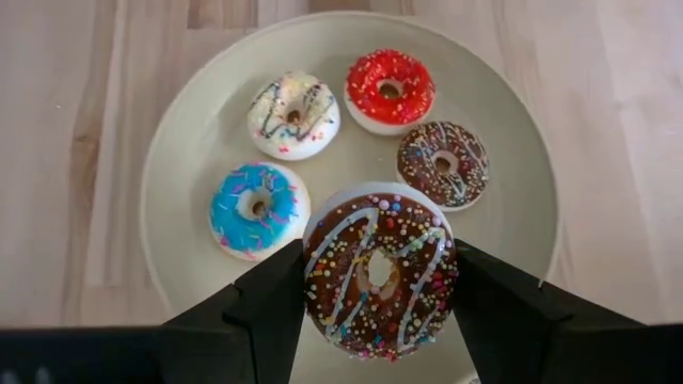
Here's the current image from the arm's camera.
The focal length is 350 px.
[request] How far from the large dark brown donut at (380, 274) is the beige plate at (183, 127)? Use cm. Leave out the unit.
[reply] 13
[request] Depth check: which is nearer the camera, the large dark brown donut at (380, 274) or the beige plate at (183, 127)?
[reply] large dark brown donut
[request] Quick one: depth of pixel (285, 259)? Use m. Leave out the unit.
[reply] 0.09
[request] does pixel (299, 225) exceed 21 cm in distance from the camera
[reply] No
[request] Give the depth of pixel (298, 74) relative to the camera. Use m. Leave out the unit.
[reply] 0.18
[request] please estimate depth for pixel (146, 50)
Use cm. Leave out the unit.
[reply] 21
